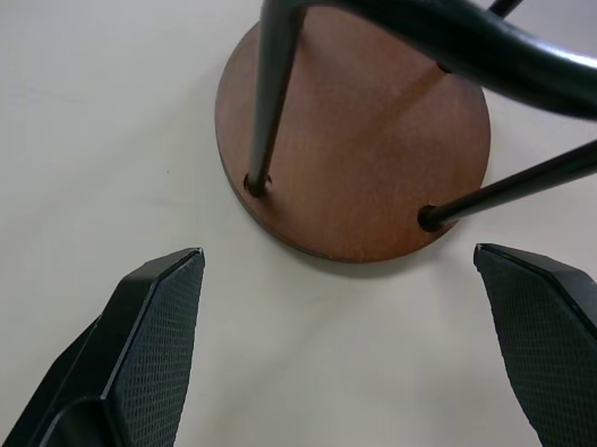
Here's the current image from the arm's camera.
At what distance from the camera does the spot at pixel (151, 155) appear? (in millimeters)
Close to 163 mm.
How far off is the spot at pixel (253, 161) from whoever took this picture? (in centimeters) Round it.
The spot at pixel (253, 161) sits about 13 cm away.
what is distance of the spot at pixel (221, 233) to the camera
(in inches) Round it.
6 in from the camera.
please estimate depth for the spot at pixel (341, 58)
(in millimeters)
About 176 mm from the camera.
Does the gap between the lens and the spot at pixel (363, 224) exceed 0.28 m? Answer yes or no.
no
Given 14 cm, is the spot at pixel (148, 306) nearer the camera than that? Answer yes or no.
yes
